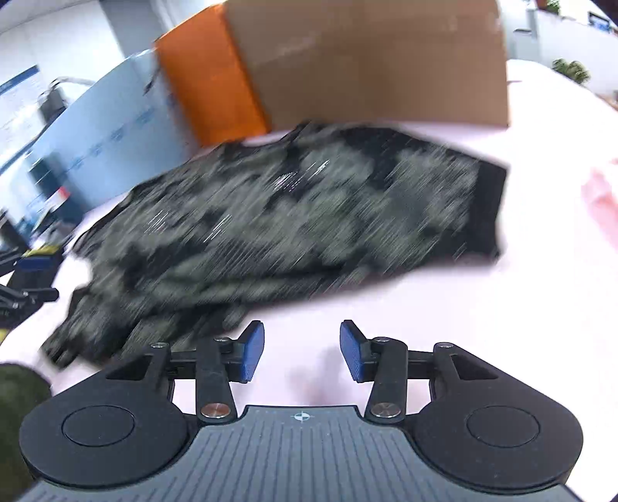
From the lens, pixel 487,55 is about 24.0 cm away.
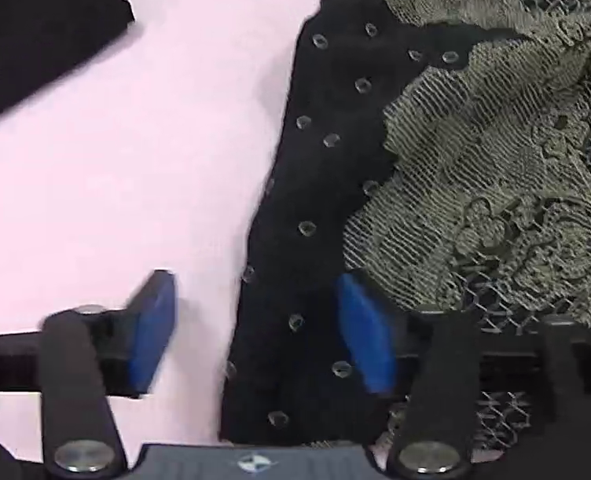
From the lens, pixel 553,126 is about 18.3 cm away.
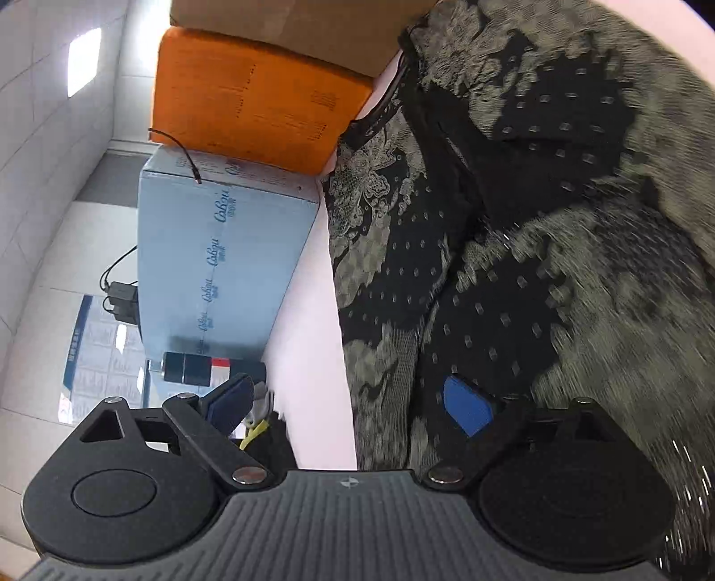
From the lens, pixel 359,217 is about 36.3 cm away.
